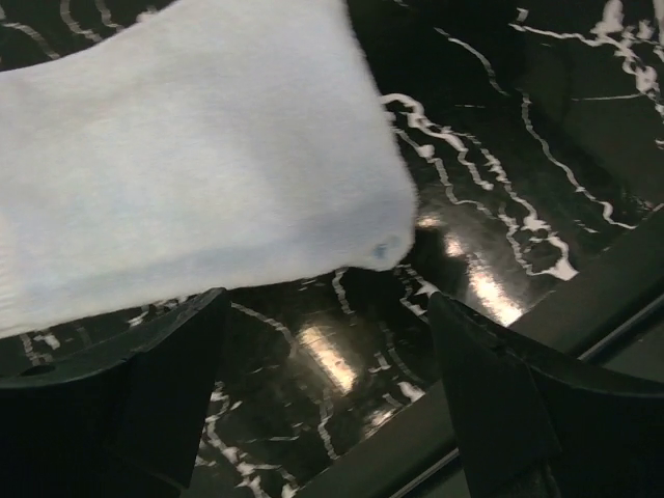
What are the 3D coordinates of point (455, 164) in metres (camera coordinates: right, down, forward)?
(0.067, -0.049, 0.222)

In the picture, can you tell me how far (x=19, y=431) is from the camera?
5.3cm

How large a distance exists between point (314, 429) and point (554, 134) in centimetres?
21.3

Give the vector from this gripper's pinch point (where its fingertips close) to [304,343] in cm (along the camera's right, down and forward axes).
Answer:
(-1.5, 3.5, 9.2)

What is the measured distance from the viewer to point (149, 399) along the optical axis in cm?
8.8

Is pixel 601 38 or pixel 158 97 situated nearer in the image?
pixel 601 38

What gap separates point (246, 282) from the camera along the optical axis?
0.228m

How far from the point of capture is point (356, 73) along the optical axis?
21.8 centimetres

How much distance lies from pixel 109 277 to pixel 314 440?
0.521 feet

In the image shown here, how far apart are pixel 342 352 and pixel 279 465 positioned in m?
0.082

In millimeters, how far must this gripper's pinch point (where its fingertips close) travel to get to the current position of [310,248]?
74

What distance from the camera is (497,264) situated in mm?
219

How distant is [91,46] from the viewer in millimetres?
267

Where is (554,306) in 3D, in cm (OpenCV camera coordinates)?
(11.8, 2.9, 21.4)

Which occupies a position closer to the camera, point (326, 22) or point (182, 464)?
point (182, 464)

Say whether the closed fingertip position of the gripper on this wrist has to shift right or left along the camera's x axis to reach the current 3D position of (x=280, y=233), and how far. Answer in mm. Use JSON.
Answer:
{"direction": "left", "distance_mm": 27}

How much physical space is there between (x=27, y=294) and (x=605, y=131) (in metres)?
0.352

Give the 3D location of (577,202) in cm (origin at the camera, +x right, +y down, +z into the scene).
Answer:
(12.8, -2.6, 21.0)

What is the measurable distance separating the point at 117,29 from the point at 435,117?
0.214 m

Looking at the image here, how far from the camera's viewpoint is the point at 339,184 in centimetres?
21.7

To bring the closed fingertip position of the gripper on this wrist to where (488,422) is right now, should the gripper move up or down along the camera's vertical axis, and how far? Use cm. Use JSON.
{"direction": "down", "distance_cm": 2.1}

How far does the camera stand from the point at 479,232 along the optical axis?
221 millimetres

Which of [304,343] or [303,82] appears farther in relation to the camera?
[304,343]

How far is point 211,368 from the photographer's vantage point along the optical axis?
0.131m

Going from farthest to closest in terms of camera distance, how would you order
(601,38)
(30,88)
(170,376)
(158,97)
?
(30,88) > (158,97) > (601,38) > (170,376)

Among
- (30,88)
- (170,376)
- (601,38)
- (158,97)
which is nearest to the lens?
(170,376)

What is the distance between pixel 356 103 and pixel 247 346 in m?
0.156
